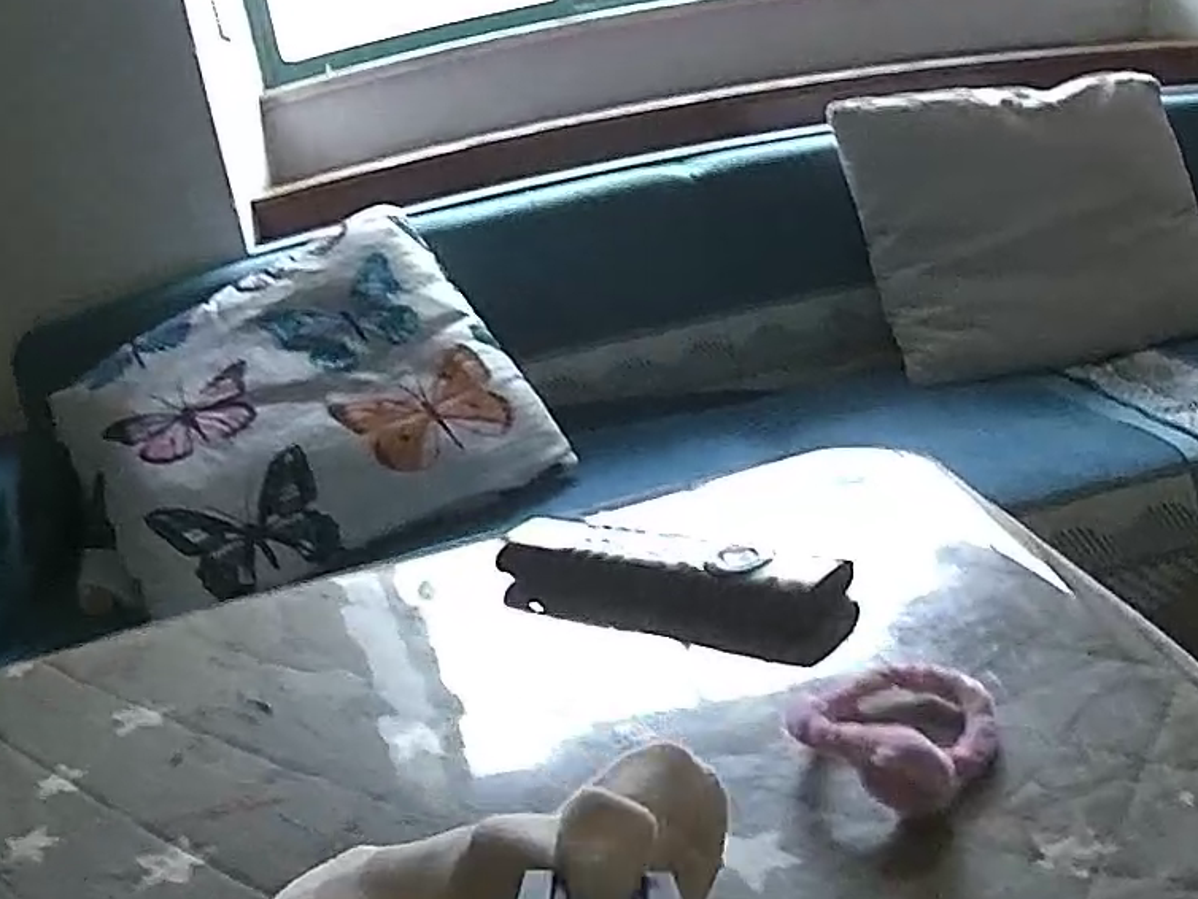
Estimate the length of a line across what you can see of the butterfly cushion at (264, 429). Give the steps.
Physical size ~ 59.7 cm
Opposite edges: (92, 505), (490, 332)
Apparent size = sqrt((490 - 92)**2 + (505 - 332)**2) = 434 px
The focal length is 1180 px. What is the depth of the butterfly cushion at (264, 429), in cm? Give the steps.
Depth = focal length * physical size / apparent size = 1180 * 59.7 / 434 = 162.3 cm
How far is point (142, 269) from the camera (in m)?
1.819
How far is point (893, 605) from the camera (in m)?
0.430
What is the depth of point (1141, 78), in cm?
166.2
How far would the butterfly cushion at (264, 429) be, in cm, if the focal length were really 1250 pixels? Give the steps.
Depth = focal length * physical size / apparent size = 1250 * 59.7 / 434 = 171.9 cm
